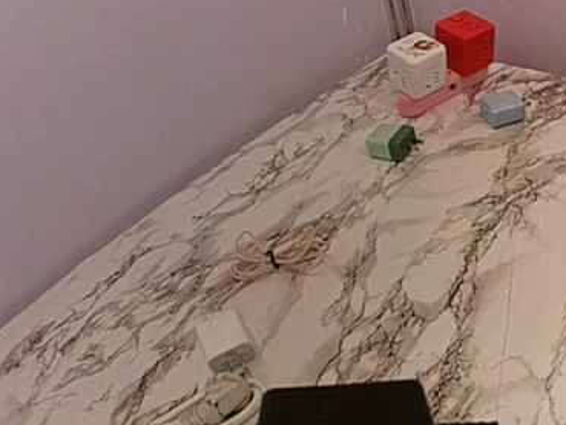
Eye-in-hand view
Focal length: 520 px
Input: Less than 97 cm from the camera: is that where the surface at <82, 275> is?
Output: yes
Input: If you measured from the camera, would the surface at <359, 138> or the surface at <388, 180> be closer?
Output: It looks like the surface at <388, 180> is nearer.
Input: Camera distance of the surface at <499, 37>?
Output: It's roughly 70.7 cm from the lens.
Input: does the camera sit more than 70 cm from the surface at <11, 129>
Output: no
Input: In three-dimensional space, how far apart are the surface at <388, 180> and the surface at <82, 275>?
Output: About 37.7 cm, straight-line.
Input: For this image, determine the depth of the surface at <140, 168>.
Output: About 64.6 cm from the camera.
